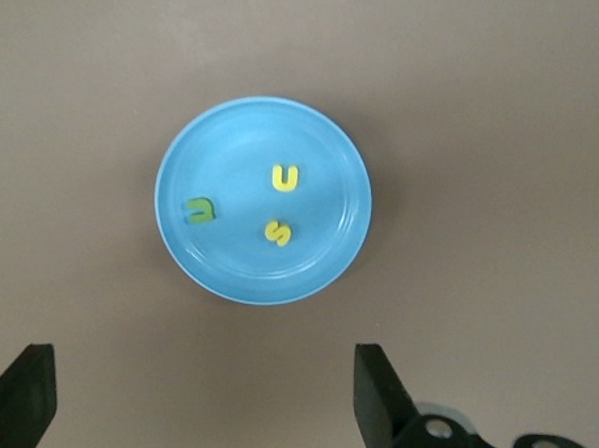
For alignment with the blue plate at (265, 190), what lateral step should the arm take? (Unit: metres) From here, 0.03 m to the right.
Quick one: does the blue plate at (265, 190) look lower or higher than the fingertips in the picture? In the picture, the blue plate at (265, 190) appears higher than the fingertips.
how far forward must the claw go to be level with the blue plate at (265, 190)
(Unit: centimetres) Around 32 cm to go.
